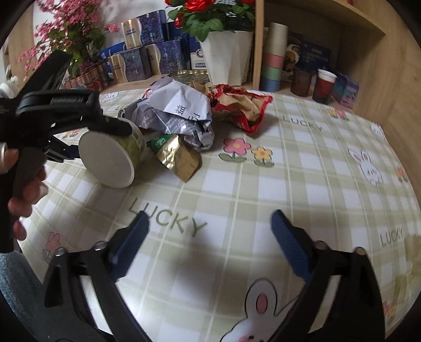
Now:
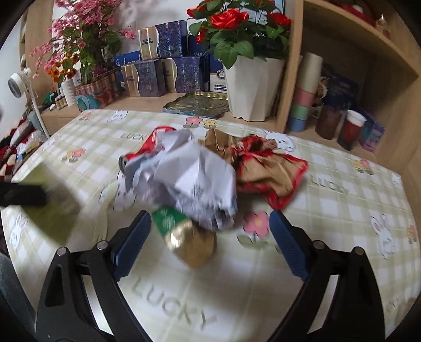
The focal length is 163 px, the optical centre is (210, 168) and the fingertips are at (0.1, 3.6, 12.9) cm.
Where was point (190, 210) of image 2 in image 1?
[177, 128]
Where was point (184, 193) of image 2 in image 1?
[170, 114]
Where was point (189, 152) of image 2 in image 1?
[173, 86]
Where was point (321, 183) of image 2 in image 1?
[293, 121]
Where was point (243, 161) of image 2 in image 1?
[217, 98]
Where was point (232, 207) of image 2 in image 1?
[207, 119]
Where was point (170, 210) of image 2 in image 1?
[161, 136]
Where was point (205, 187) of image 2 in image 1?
[186, 106]
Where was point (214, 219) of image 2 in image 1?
[195, 132]
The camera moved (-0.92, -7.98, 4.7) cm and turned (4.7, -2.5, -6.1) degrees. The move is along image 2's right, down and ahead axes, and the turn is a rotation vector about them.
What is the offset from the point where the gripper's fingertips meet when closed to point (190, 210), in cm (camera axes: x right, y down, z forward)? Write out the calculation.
Same point in image 1: (177, 128)
Lens distortion: small
Corrected for the turn = (177, 128) rotated by (-4.7, 2.5, 6.1) degrees = (188, 139)
Disparity in y = 139 - 210 = -71 px
Pixels from centre = 139 - 168 = -29 px
Depth = (focal length × move down - pixels from centre × move ahead) / disparity = (163 × (-7.98) - (-29) × 4.7) / (-71) = (-1300.74 - (-136.3)) / (-71) = -1164.44 / (-71) = 16.4 cm
Right of the camera = (x - centre x) × depth / focal length = (190 - 210) × 16.4 / 163 = -2.0 cm
Down from the camera = (y - centre y) × depth / focal length = (210 - 168) × 16.4 / 163 = 4.2 cm
From the fingertips = (right, down, depth) - fingertips = (-2.0, 4.2, 16.4) - (0.1, 3.6, 12.9) = (-2.1, 0.6, 3.5) cm
Between the fingers? no
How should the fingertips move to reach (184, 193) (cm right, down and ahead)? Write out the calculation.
Same point in image 1: (170, 114)
Lens distortion: small
Corrected for the turn = (170, 114) rotated by (-4.7, 2.5, 6.1) degrees = (183, 125)
Disparity in y = 125 - 193 = -68 px
Pixels from centre = 125 - 168 = -43 px
Depth = (focal length × move down - pixels from centre × move ahead) / disparity = (163 × (-7.98) - (-43) × 4.7) / (-68) = (-1300.74 - (-202.1)) / (-68) = -1098.64 / (-68) = 16.2 cm
Right of the camera = (x - centre x) × depth / focal length = (184 - 210) × 16.2 / 163 = -2.6 cm
Down from the camera = (y - centre y) × depth / focal length = (193 - 168) × 16.2 / 163 = 2.5 cm
From the fingertips = (right, down, depth) - fingertips = (-2.6, 2.5, 16.2) - (0.1, 3.6, 12.9) = (-2.7, -1.1, 3.3) cm
Between the fingers? no
